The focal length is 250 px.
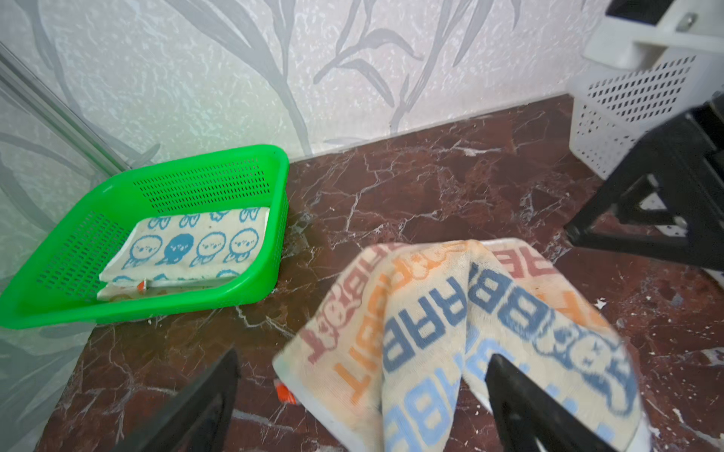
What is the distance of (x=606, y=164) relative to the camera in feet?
1.209

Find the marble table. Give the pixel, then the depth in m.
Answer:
(431, 184), 0.454 m

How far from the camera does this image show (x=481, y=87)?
1.800 ft

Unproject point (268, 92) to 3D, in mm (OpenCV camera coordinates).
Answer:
(-180, -240, 495)

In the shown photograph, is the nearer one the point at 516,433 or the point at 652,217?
the point at 516,433

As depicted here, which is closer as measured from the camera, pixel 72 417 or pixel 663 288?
pixel 663 288

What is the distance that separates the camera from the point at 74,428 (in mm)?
316

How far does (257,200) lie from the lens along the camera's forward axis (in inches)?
19.36

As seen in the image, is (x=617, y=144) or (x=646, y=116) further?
(x=646, y=116)

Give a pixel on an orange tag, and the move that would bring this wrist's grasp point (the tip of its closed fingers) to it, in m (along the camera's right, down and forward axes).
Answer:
[140, 287], offset (-0.326, 0.036, 0.284)

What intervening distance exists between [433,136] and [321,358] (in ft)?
1.441

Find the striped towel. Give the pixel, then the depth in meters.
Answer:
[451, 320], 0.262 meters

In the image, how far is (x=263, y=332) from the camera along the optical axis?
34.6 cm

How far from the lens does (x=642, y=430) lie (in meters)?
0.215

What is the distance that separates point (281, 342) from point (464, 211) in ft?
1.064

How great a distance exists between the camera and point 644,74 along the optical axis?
1.291 ft

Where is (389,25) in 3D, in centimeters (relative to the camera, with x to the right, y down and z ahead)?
(5.0, -32.8, 44.8)

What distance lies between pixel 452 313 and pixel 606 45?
223 millimetres

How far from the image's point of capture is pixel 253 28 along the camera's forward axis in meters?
0.423

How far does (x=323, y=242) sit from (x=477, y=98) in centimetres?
45.4
